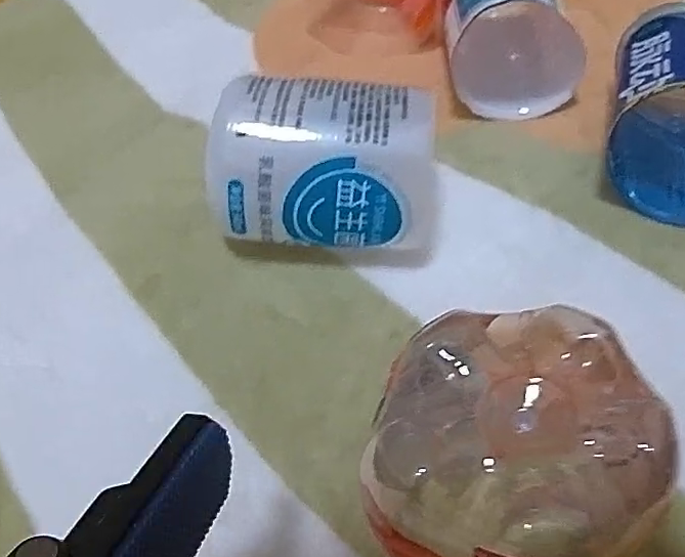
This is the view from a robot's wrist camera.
The 3D distance between the surface at (611, 157) and the surface at (368, 154) comes to 95 millimeters.
The camera's distance to the surface at (611, 157) is greater than its distance to the surface at (631, 430) by 123 millimeters.
The surface at (266, 113) lies at roughly 195 millimeters from the camera.
The surface at (379, 340) appears at a camera distance of 199 millimeters.
